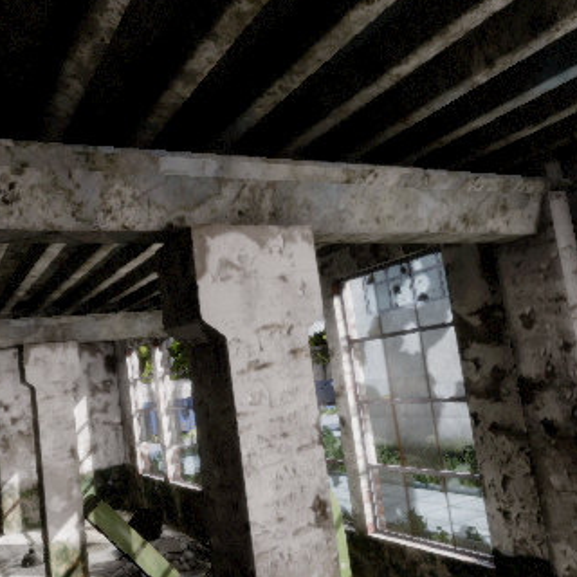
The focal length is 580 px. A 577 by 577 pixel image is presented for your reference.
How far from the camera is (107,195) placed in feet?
9.90

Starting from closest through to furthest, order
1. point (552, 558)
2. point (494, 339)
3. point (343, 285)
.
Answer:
1. point (552, 558)
2. point (494, 339)
3. point (343, 285)

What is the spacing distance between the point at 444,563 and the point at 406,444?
14537 millimetres

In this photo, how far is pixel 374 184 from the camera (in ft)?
13.4

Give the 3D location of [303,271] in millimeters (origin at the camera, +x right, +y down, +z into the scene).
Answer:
(70, -93, 3577)

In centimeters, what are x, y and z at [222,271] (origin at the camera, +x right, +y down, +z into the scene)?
(-39, -9, 326)

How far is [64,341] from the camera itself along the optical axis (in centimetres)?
849

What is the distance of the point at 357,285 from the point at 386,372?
335cm

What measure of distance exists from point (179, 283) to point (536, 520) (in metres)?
4.05

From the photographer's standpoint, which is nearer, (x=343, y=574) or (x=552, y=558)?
(x=552, y=558)

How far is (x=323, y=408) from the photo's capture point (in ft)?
142

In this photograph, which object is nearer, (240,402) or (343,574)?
(240,402)

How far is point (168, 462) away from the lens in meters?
12.3

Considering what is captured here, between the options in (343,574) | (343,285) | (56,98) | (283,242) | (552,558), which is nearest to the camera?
(56,98)

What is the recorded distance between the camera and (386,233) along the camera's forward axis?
4250mm

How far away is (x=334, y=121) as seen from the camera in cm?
361

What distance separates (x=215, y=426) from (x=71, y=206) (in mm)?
1494

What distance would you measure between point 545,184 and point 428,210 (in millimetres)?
1200

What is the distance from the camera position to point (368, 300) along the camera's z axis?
860 inches

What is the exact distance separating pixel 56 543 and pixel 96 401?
7.01 m

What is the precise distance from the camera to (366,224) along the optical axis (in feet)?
13.5

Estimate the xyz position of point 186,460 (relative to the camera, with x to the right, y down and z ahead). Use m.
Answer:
(-4.40, 7.42, 23.98)
